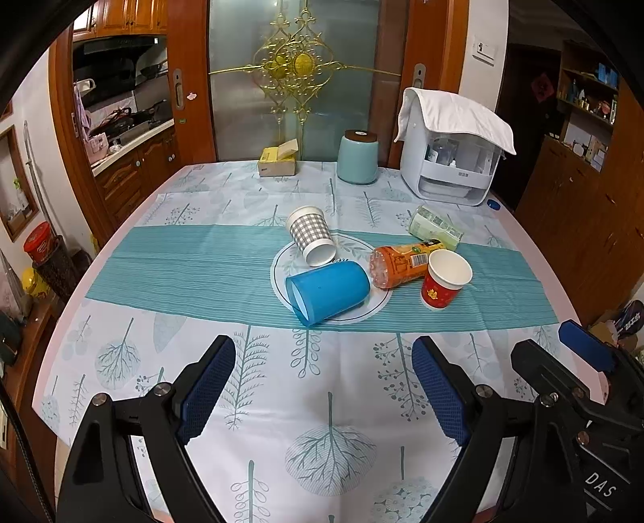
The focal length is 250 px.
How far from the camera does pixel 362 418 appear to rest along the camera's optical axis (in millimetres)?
246

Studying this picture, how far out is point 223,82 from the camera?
557 mm

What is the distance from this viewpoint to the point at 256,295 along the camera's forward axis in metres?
0.36

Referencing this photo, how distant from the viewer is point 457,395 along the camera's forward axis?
6.6cm

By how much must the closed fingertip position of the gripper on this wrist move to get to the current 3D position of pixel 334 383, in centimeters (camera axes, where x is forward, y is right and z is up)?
(14.5, 1.7, -9.7)

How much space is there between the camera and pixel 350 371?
0.943 ft

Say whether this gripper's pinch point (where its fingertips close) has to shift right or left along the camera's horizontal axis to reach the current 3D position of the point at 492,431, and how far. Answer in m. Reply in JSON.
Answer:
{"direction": "right", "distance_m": 0.050}

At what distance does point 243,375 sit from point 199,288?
0.550 ft

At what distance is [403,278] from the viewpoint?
1.164 ft

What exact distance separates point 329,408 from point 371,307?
0.531 ft

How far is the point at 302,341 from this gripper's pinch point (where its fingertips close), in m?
0.19

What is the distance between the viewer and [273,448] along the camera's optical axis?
8.51 inches

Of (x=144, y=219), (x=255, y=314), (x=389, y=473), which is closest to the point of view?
(x=389, y=473)

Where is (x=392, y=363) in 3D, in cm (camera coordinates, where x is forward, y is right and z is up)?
(29.6, 9.3, -11.6)

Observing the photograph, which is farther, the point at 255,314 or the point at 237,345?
the point at 255,314

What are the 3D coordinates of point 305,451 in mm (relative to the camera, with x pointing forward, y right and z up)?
(217, -16, -192)

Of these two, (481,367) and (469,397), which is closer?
(469,397)

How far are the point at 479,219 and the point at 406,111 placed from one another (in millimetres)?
355

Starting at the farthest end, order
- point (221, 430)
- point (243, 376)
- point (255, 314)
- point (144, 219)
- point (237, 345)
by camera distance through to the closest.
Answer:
point (144, 219), point (255, 314), point (237, 345), point (243, 376), point (221, 430)

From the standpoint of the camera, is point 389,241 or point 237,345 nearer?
point 237,345

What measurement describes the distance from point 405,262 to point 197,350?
317mm

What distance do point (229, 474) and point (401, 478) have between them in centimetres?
18.8

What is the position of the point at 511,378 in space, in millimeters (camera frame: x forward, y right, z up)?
(267, 290, -160)

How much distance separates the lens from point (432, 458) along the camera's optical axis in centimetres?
20.5

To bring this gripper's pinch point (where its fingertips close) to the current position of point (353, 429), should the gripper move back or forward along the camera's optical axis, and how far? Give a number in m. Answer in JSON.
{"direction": "forward", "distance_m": 0.105}

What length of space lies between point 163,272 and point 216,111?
1.902 ft

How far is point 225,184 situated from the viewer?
0.61 m
